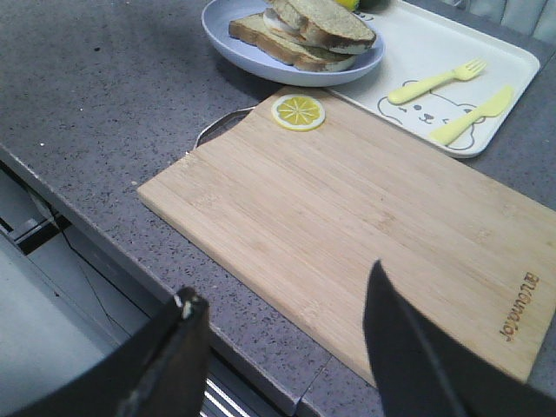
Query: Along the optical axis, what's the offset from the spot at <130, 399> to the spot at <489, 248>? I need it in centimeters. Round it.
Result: Around 30 centimetres.
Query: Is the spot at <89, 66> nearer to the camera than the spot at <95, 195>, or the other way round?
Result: The spot at <95, 195>.
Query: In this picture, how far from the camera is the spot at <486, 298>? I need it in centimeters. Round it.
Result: Around 33 centimetres.
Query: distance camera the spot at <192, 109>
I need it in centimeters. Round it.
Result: Around 48 centimetres.
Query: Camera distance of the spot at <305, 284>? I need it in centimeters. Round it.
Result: Around 33 centimetres.
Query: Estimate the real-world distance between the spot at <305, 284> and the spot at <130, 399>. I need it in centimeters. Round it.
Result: Around 27 centimetres.
